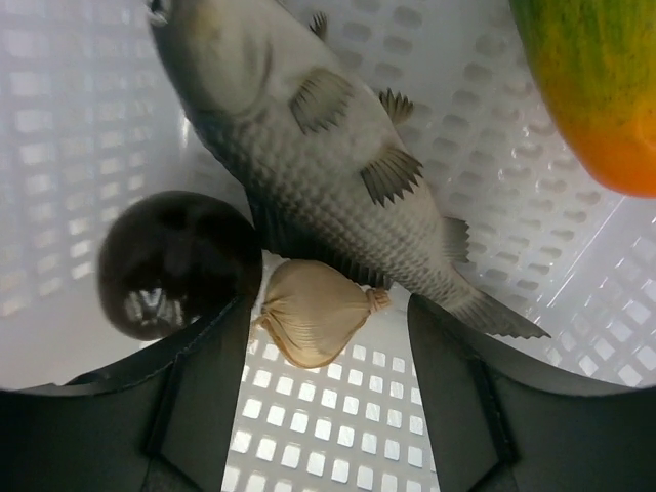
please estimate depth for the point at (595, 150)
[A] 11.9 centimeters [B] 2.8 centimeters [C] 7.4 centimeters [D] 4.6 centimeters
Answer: [A]
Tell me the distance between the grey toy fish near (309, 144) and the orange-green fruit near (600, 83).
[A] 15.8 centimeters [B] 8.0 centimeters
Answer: [B]
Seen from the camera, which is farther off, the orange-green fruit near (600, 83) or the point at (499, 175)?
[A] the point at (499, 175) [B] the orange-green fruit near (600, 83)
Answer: [A]
